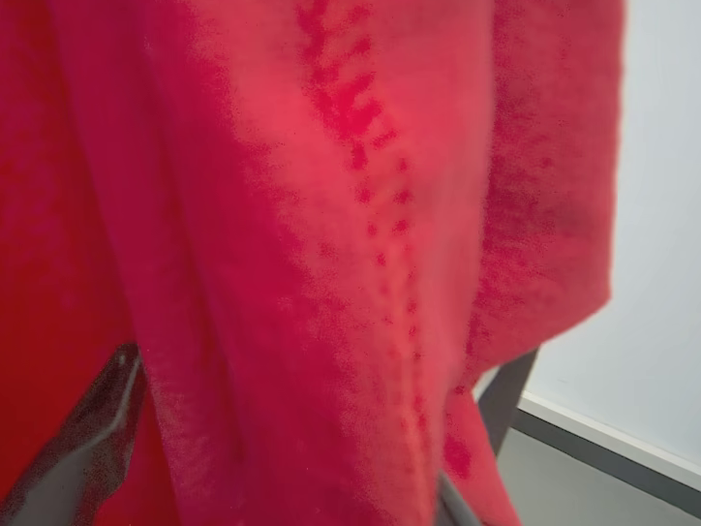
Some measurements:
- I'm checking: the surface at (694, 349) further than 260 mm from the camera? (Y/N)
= Y
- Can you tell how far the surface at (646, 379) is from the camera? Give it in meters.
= 0.627
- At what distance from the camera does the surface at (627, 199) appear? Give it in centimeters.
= 57.0
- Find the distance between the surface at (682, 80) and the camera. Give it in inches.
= 20.1
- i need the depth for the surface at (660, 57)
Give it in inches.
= 20.2
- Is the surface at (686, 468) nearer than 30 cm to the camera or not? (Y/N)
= N
